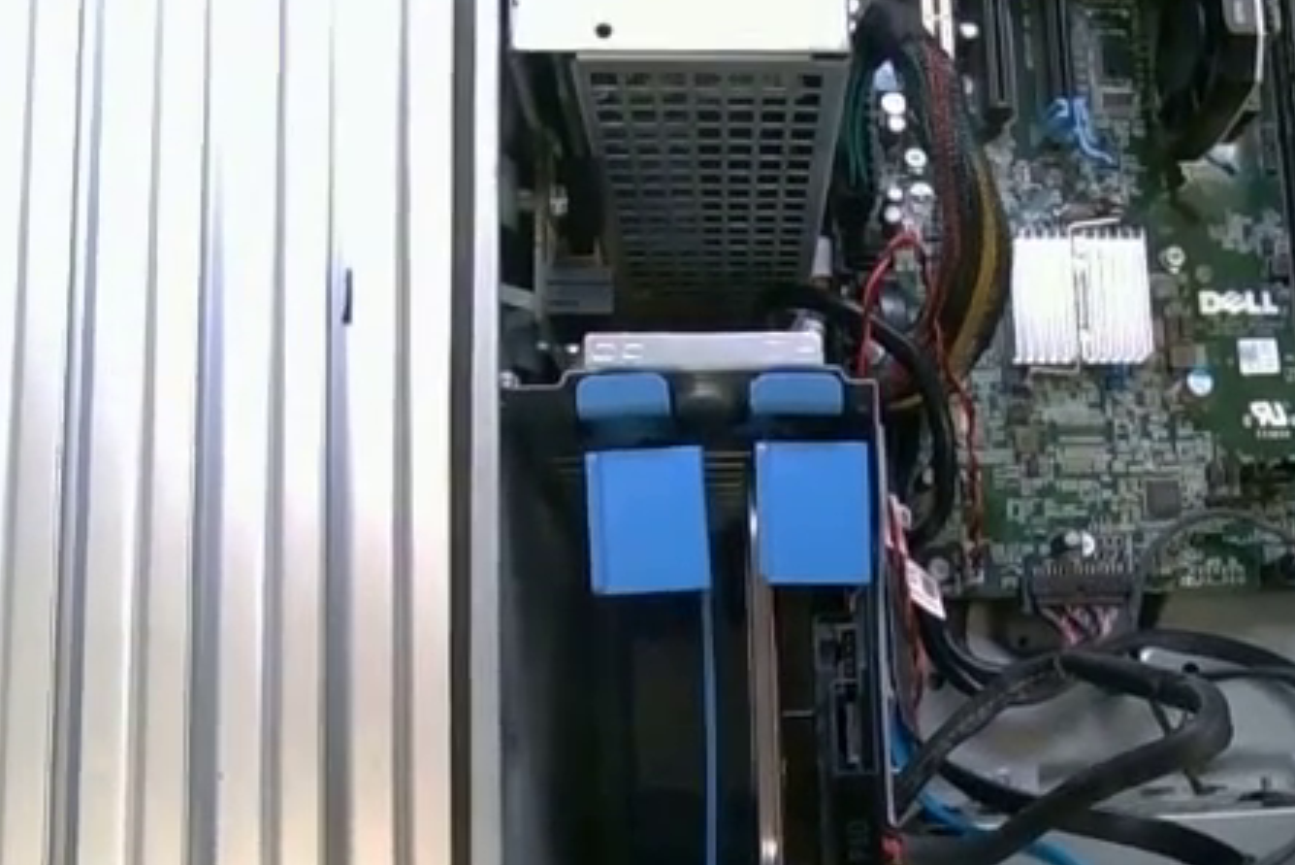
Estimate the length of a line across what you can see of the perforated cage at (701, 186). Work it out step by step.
Actual size ≈ 4.9 cm
Edges: (606, 186), (825, 186)
Size in pixels = 825 - 606 = 219 px
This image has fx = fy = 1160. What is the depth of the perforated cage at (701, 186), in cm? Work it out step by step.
Depth = focal length × actual size / size in pixels = 1160 × 4.9 / 219 = 26.0 cm
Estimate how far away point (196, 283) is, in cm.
36.7
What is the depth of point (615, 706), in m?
0.342
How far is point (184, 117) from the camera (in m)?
0.375
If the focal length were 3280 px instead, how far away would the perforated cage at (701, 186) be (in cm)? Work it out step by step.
Depth = focal length × actual size / size in pixels = 3280 × 4.9 / 219 = 73.4 cm
